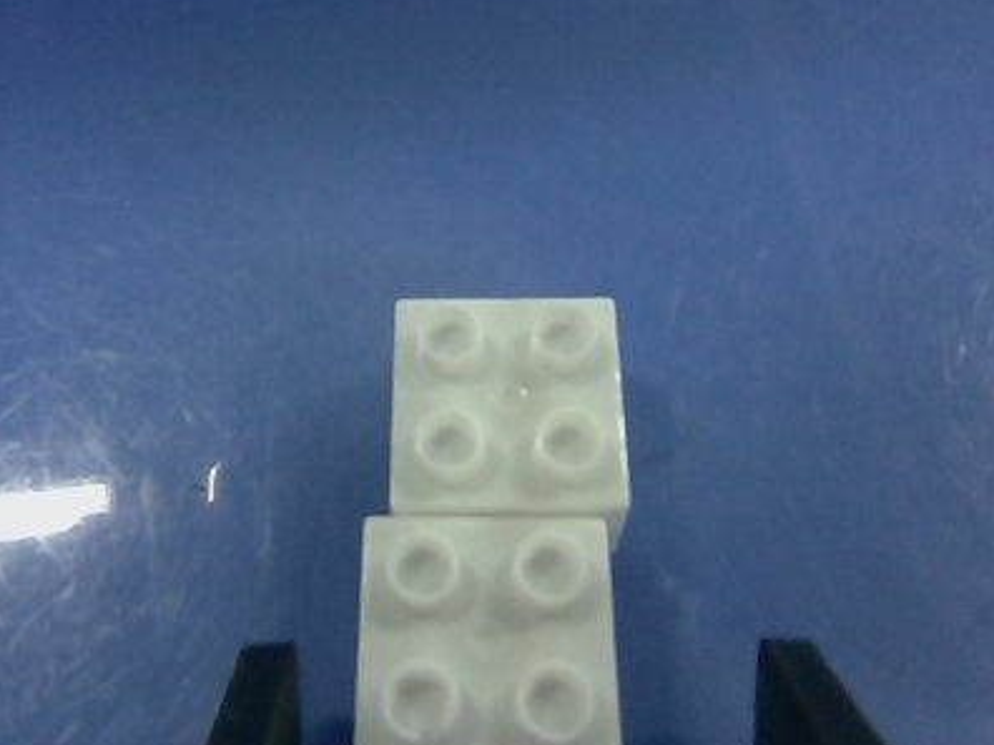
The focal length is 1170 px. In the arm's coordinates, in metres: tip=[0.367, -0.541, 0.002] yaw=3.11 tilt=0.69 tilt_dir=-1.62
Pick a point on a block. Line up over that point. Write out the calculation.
Block: at (488, 668)
Going straight down, the gripper lands at: (525, 701)
Error right in the image ≈ -0.006 m
Error up in the image ≈ 0.000 m
Image right, in the arm's axes = (cos(yaw), sin(yaw)) = (cos(3.11), sin(3.11)) = (-1.000, 0.032)
Image up, in the arm's axes = (-sin(yaw), cos(yaw)) = (-0.032, -1.000)
Move = error right × image right + error up × image up = -0.006 × (-1.000, 0.032) + 0.000 × (-0.032, -1.000) = (0.006, 0.000) m
Goal = tip + move = (0.367, -0.541) + (0.006, 0.000) = (0.373, -0.541) m
Length of the move = √(0.006² + 0.000²) = 0.006 m
Already lined up (within 0.02 m)? 0.006 < 0.02, so yes
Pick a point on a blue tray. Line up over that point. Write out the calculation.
Blue tray: at (789, 18)
Going straight down, the gripper lands at: (525, 701)
Error right in the image ≈ 0.057 m
Error up in the image ≈ 0.125 m
Image right, in the arm's axes = (cos(yaw), sin(yaw)) = (cos(3.11), sin(3.11)) = (-1.000, 0.032)
Image up, in the arm's axes = (-sin(yaw), cos(yaw)) = (-0.032, -1.000)
Move = error right × image right + error up × image up = 0.057 × (-1.000, 0.032) + 0.125 × (-0.032, -1.000) = (-0.061, -0.123) m
Goal = tip + move = (0.367, -0.541) + (-0.061, -0.123) = (0.306, -0.664) m
Length of the move = √((-0.061)² + (-0.123)²) = 0.137 m
Already lined up (within 0.02 m)? 0.137 ≥ 0.02, so no
